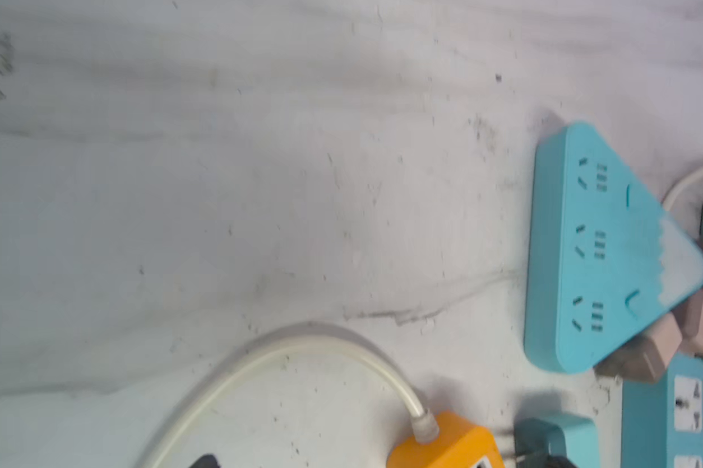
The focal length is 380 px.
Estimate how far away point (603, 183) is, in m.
0.243
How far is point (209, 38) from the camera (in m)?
0.183
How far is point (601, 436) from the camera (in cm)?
26.9
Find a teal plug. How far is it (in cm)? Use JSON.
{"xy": [562, 433], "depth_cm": 21.8}
